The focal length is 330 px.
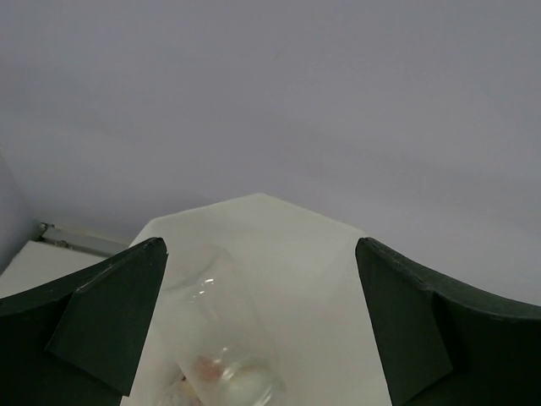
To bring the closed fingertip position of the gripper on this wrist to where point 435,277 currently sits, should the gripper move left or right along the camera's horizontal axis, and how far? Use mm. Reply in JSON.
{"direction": "right", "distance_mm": 53}

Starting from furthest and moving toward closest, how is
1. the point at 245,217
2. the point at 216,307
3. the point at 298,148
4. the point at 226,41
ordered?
1. the point at 298,148
2. the point at 216,307
3. the point at 226,41
4. the point at 245,217

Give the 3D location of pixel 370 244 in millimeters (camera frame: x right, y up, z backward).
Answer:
(39, -15, -133)

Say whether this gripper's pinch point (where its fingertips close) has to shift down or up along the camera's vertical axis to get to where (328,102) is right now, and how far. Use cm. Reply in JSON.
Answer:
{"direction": "up", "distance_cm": 11.6}

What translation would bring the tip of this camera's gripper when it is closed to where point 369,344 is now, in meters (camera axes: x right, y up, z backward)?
(0.081, -0.091, -0.107)

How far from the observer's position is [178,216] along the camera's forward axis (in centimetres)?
23.7

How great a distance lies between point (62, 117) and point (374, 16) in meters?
0.34

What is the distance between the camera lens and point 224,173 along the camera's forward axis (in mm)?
400

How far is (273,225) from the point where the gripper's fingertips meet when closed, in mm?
124

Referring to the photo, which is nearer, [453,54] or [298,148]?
[453,54]

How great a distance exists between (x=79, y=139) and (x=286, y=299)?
1.015 ft

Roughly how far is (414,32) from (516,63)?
88 millimetres

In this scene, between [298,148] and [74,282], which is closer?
[74,282]

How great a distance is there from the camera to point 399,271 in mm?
101

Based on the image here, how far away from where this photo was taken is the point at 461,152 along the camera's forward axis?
329mm

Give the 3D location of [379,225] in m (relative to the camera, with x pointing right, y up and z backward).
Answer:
(0.136, -0.022, -0.422)

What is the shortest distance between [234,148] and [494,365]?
335 millimetres

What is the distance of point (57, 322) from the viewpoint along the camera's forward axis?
0.08 meters

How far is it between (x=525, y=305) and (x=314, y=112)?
0.906 ft

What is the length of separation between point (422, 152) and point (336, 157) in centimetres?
8.6

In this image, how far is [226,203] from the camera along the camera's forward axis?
25.2 centimetres

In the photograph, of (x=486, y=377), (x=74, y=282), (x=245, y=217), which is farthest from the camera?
(x=245, y=217)

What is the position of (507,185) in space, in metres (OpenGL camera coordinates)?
(0.250, 0.024, -0.349)

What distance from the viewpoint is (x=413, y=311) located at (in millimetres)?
91

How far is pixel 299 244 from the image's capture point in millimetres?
284

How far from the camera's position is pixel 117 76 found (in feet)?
1.07

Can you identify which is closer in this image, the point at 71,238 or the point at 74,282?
the point at 74,282
